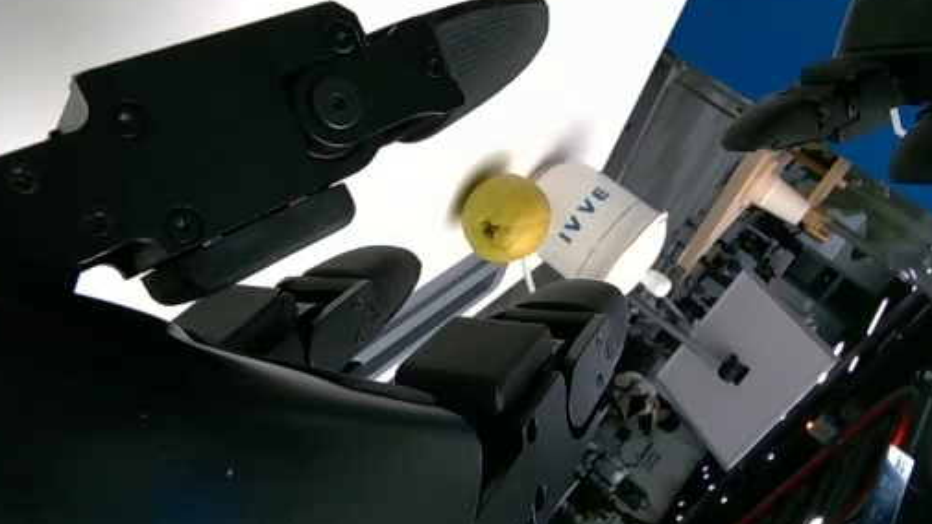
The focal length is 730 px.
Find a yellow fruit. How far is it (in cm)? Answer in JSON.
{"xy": [506, 209], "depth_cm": 45.8}
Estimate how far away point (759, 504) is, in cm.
463.6
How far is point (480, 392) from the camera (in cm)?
10.0
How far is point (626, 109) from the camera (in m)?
0.628
